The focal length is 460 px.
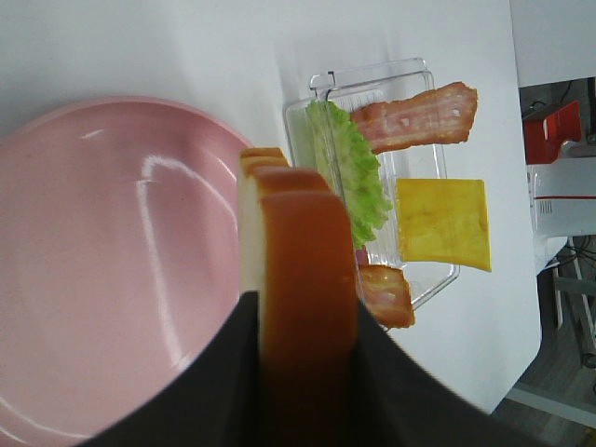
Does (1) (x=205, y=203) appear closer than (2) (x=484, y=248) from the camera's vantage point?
Yes

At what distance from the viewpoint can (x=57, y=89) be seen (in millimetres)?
245

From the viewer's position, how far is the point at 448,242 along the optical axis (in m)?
0.416

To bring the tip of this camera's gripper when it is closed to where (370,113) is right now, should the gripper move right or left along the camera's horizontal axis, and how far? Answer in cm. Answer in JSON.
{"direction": "right", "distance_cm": 6.5}

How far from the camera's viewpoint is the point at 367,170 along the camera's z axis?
298 millimetres

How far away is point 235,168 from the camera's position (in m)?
0.299

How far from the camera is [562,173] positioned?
180.6 cm

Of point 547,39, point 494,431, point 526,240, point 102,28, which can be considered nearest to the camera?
point 494,431

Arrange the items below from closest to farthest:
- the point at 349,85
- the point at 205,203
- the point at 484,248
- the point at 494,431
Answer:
the point at 494,431 → the point at 205,203 → the point at 349,85 → the point at 484,248

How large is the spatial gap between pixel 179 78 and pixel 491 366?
1.686 feet

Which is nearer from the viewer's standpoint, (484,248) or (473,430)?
(473,430)

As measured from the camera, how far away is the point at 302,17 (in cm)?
35.8

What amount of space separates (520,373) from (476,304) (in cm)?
16.9

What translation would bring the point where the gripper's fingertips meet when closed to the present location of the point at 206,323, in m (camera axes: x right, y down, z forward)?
(-0.058, 0.046, 0.177)

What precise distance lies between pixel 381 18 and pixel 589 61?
0.301 metres

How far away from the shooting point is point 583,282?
8.960 ft

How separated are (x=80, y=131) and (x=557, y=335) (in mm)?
3167

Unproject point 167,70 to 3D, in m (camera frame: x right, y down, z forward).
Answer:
(-0.080, -0.082, 0.285)

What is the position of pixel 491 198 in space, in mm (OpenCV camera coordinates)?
(241, -5, 572)

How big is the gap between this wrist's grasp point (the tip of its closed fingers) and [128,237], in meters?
0.172

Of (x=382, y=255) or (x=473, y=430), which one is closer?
(x=473, y=430)

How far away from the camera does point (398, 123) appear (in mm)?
410

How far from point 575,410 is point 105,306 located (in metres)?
1.846

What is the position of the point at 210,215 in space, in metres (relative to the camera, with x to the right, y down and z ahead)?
(-0.055, 0.008, 0.298)

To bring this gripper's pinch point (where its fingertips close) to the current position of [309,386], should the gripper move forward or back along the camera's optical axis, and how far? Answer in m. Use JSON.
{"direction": "back", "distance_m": 0.035}

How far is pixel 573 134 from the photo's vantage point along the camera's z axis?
194.6 cm

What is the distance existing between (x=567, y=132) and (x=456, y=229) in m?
1.816
